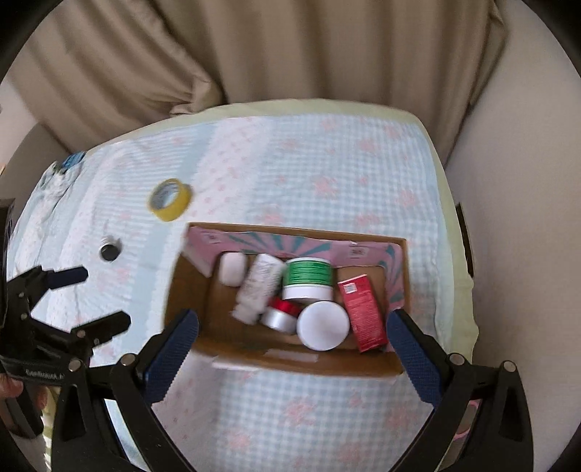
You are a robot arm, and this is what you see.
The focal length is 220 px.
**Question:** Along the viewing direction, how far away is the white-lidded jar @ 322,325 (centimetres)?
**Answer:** 28.0 centimetres from the camera.

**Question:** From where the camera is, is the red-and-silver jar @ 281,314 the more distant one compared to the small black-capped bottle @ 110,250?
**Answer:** No.

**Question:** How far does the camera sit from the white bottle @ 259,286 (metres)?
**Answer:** Roughly 0.315 metres from the viewpoint.

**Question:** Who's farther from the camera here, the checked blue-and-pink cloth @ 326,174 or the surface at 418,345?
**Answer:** The checked blue-and-pink cloth @ 326,174, I'd say.

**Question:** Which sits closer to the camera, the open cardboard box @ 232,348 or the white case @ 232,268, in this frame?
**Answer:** The open cardboard box, by the look of it.

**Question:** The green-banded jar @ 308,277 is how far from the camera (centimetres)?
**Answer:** Roughly 29.8 centimetres from the viewpoint.

